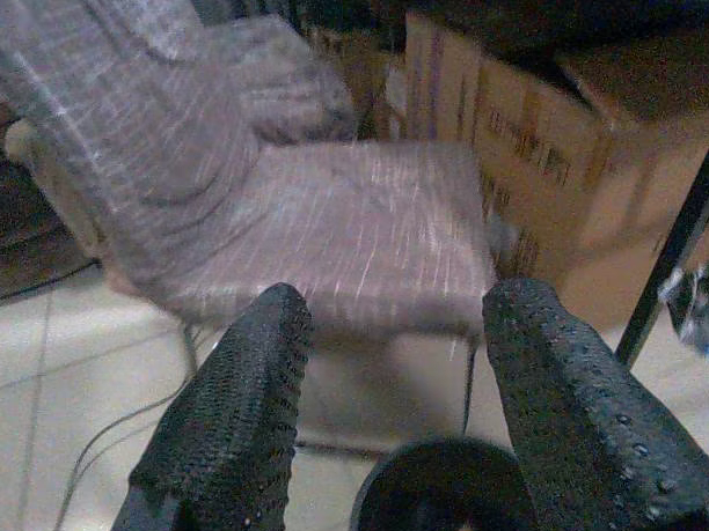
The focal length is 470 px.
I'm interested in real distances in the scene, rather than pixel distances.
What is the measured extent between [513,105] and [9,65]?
2.267 feet

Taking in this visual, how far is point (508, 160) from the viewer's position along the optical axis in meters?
0.843

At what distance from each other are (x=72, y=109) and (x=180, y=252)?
201 mm

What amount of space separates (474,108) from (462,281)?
479 millimetres

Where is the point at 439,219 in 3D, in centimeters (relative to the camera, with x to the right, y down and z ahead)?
(11.7, -6.4, 64.9)

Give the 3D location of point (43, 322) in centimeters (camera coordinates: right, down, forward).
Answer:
(-72.2, 13.2, 108.9)

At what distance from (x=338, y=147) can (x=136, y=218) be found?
38.8 centimetres

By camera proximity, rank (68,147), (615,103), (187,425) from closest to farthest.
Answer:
(187,425) → (68,147) → (615,103)

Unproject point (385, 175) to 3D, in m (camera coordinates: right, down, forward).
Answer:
(0.048, -0.142, 0.741)

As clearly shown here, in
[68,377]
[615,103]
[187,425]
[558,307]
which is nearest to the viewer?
[187,425]

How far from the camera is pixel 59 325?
3.545 ft

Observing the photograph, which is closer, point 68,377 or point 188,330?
point 188,330

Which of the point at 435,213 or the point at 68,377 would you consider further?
the point at 68,377

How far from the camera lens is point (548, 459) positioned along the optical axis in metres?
0.072

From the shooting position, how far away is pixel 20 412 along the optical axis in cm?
92.5

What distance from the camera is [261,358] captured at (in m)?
0.072

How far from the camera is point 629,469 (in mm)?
56

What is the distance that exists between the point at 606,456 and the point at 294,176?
2.417ft

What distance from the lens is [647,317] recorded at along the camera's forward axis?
618mm

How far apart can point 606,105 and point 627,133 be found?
0.047m

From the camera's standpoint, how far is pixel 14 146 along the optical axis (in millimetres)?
871

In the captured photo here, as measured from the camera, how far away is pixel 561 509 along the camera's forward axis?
67 millimetres
